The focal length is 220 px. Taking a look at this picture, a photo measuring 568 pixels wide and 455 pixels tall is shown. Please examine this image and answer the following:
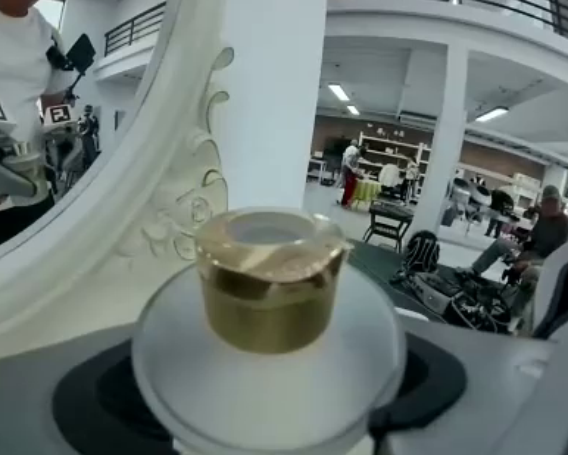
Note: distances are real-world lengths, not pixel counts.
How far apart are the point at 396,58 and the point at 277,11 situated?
3.085 m

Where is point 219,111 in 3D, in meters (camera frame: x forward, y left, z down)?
(0.282, 0.088, -0.166)

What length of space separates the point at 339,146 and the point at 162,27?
17.109 feet

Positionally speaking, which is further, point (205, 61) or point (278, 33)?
point (278, 33)

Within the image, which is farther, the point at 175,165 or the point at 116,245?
the point at 175,165

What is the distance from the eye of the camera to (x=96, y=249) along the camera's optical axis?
0.542 ft

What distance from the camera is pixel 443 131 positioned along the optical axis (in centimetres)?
201.5

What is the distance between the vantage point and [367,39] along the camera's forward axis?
199.8 centimetres

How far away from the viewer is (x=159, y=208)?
234 millimetres

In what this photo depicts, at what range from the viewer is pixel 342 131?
4.801 m

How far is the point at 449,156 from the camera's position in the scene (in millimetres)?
2079

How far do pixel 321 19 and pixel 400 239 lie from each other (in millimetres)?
3099

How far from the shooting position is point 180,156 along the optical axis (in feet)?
0.772

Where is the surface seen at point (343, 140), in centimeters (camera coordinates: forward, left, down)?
(487.2, -140.4, -197.8)

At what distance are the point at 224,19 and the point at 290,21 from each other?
30.2 centimetres

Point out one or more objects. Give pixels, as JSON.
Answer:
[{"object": "small frosted bottle", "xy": [272, 345]}]

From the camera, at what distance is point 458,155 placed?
205.4 cm

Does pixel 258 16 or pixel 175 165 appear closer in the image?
pixel 175 165
